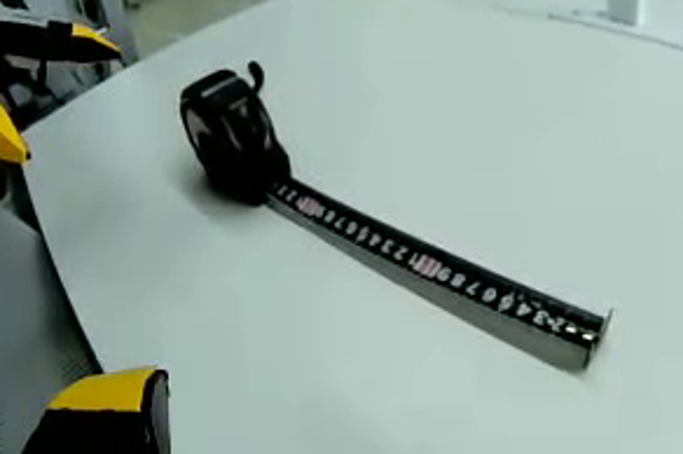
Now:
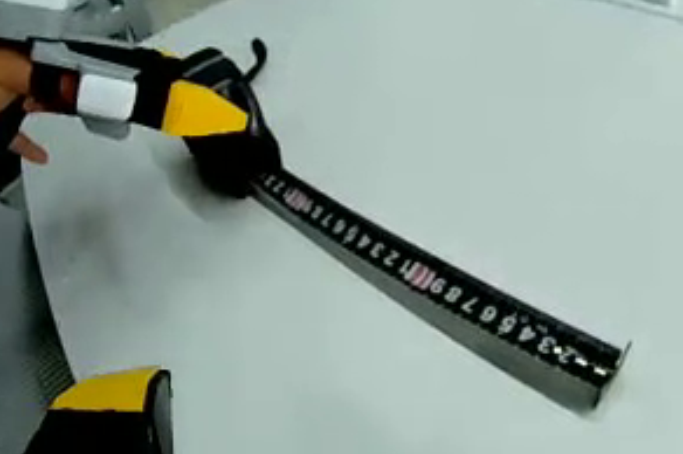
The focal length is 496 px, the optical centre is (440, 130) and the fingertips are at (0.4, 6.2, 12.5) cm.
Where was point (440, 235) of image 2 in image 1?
[441, 232]
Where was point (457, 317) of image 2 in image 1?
[462, 298]
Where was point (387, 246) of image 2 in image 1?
[396, 243]
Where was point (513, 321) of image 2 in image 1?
[511, 299]
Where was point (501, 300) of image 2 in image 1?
[500, 283]
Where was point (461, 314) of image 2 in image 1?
[466, 296]
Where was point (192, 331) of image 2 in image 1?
[205, 328]
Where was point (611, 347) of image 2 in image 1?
[595, 315]
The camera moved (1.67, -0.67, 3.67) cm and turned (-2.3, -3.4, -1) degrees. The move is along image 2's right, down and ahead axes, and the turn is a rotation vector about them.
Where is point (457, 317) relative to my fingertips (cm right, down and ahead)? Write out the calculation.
In image 1: (462, 298)
Lens distortion: small
Corrected for the turn = (462, 298) rotated by (2.3, 3.4, 1) degrees = (488, 277)
Shift in y = 277 - 317 = -40 px
Pixels from centre = 277 - 130 = 147 px
Depth = (focal length * move down - pixels from centre * move ahead) / shift = (496 * (-0.67) - 147 * 3.67) / (-40) = (-332.32 - 539.49) / (-40) = -871.81 / (-40) = 21.8 cm
Right of the camera ≈ 0.8 cm
Down from the camera ≈ 8.6 cm
From the fingertips = (right, down, depth) - fingertips = (0.8, 8.6, 21.8) - (0.4, 6.2, 12.5) = (0.4, 2.4, 9.3) cm
Between the fingers? no
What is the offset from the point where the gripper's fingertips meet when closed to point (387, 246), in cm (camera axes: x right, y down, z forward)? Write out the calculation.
In image 1: (396, 243)
Lens distortion: small
Corrected for the turn = (396, 243) rotated by (2.3, 3.4, 1) degrees = (424, 221)
Shift in x = 424 - 387 = 37 px
Pixels from centre = 424 - 440 = -16 px
Depth = (focal length * move right - pixels from centre * move ahead) / shift = (496 * 1.67 - (-16) * 3.67) / 37 = (828.32 - (-58.72)) / 37 = 887.04 / 37 = 24.0 cm
Right of the camera = (x - centre x) * depth / focal length = (387 - 440) * 24.0 / 496 = -2.6 cm
Down from the camera = (y - centre y) * depth / focal length = (246 - 130) * 24.0 / 496 = 5.6 cm
From the fingertips = (right, down, depth) - fingertips = (-2.6, 5.6, 24.0) - (0.4, 6.2, 12.5) = (-3.0, -0.6, 11.5) cm
Between the fingers? no
